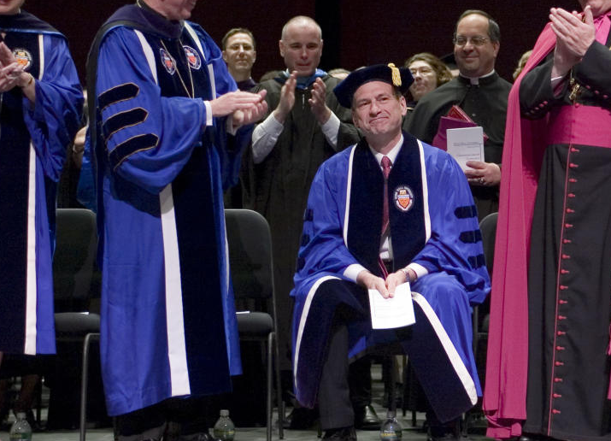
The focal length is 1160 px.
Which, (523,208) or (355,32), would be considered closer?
(523,208)

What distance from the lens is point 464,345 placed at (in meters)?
4.70

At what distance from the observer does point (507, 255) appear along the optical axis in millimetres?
4892

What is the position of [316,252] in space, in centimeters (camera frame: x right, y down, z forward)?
(5, 14, 501)

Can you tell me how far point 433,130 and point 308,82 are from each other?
0.75m

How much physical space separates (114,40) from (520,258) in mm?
1890

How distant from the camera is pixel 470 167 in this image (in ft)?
18.8

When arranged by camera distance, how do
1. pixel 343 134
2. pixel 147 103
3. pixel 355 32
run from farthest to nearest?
1. pixel 355 32
2. pixel 343 134
3. pixel 147 103

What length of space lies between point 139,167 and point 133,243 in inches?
12.1

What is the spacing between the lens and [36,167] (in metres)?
4.73

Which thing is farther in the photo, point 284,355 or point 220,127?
point 284,355

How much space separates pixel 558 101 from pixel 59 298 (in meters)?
2.42

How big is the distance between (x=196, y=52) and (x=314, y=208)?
850 mm

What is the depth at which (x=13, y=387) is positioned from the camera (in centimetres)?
687

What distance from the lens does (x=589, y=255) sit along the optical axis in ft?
15.5

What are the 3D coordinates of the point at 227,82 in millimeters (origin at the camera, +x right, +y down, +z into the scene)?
(-339, -602, 5058)

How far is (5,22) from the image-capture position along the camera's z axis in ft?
15.5

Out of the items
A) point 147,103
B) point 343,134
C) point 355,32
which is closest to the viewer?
point 147,103

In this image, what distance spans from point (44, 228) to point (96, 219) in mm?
221

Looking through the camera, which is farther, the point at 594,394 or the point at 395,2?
the point at 395,2

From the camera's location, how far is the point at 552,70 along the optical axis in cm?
474

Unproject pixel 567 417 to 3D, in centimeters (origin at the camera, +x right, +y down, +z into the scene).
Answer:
(104, 78, 465)

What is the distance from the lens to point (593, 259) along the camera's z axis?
4712 mm
